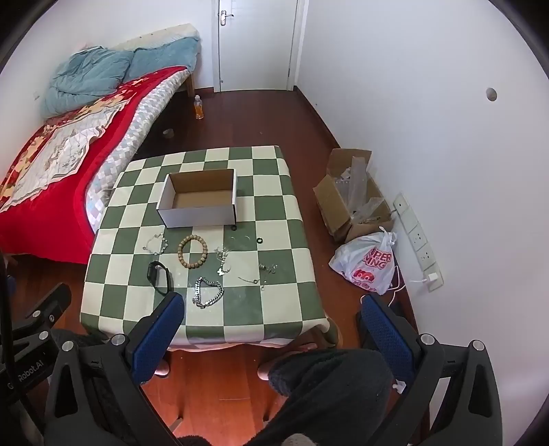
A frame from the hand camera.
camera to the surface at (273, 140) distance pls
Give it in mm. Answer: 1493 millimeters
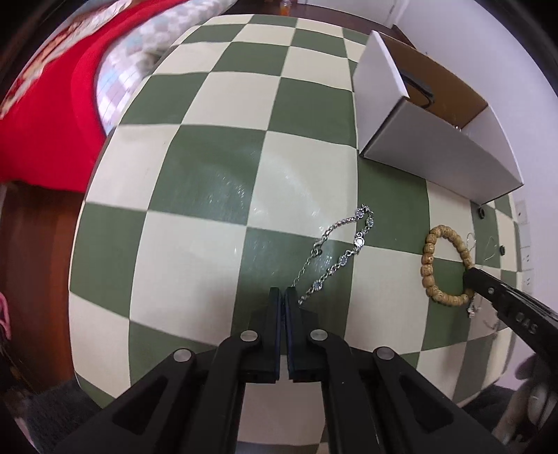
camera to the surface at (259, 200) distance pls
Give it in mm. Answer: 144 millimeters
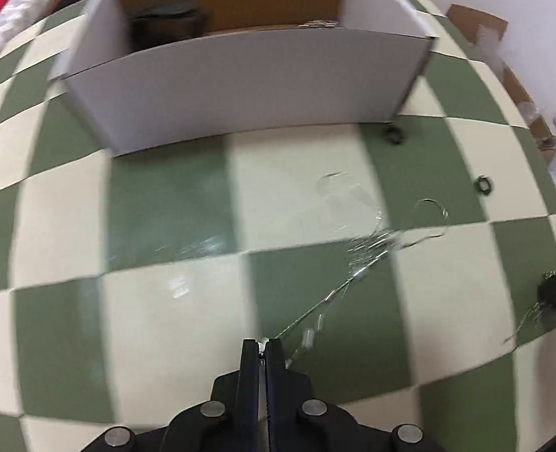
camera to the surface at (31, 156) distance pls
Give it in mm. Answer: 171 millimeters
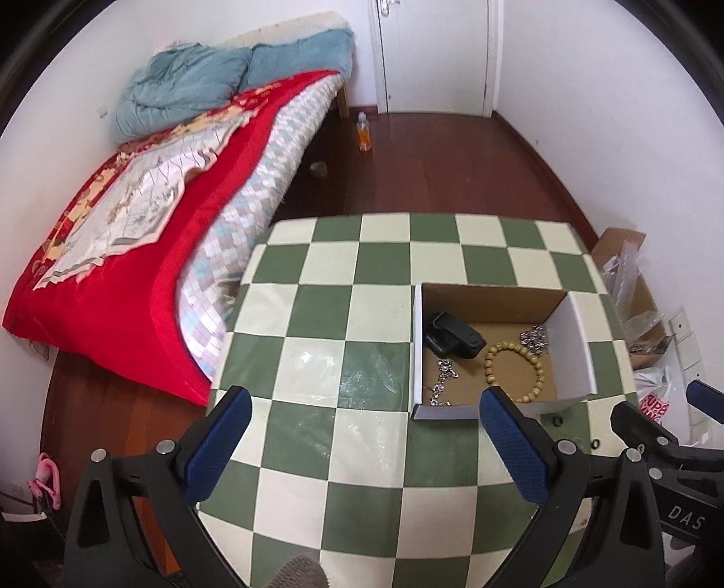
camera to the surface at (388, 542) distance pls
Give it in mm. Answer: 200 millimeters
